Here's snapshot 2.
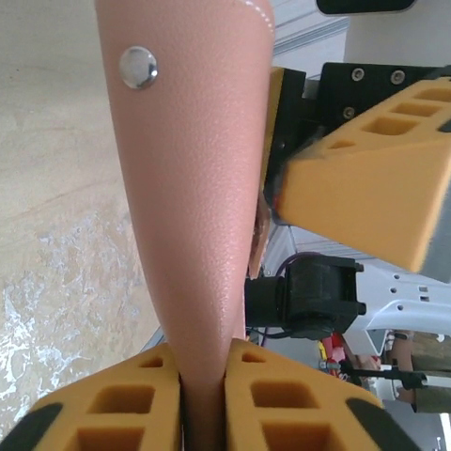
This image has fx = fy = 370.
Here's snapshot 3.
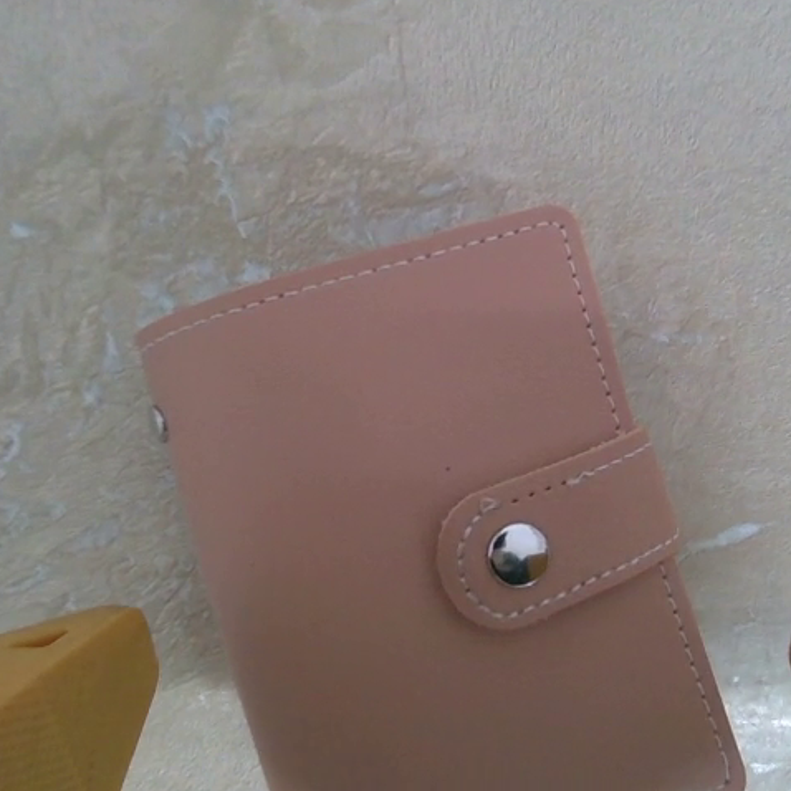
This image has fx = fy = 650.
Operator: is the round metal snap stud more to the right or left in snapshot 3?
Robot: right
